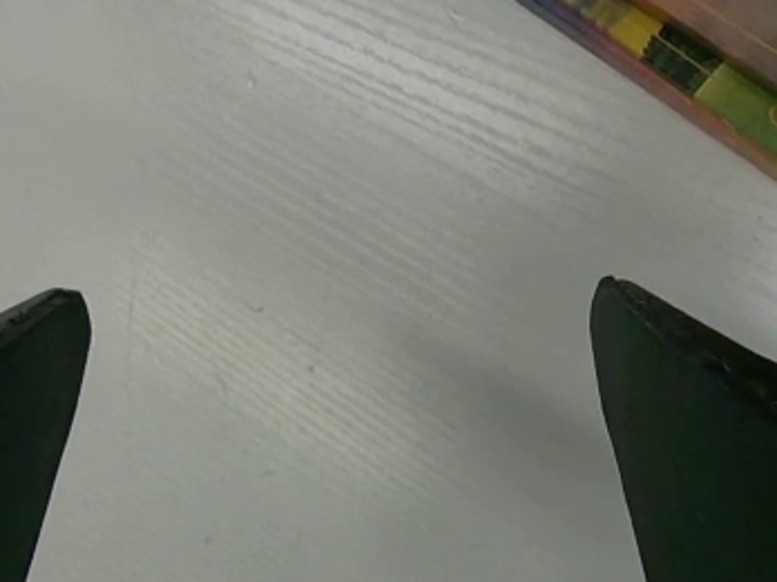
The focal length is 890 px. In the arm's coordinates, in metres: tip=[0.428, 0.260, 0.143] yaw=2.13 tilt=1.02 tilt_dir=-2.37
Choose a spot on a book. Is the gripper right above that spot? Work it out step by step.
Book: pixel (664, 61)
Spot straight below the gripper: (479, 297)
Error right in the image ≈ 0.054 m
Error up in the image ≈ 0.056 m
Image right, in the arm's axes = (cos(yaw), sin(yaw)) = (cos(2.13), sin(2.13)) = (-0.531, 0.848)
Image up, in the arm's axes = (-sin(yaw), cos(yaw)) = (-0.848, -0.531)
Move = error right * image right + error up * image up = 0.054 * (-0.531, 0.848) + 0.056 * (-0.848, -0.531) = (-0.076, 0.016) m
Target = tip + move = (0.428, 0.260) + (-0.076, 0.016) = (0.352, 0.276) m
Distance to move = sqrt((-0.076)^2 + 0.016^2) = 0.078 m
Lined up (within 0.02 m)? 0.078 >= 0.02, so no
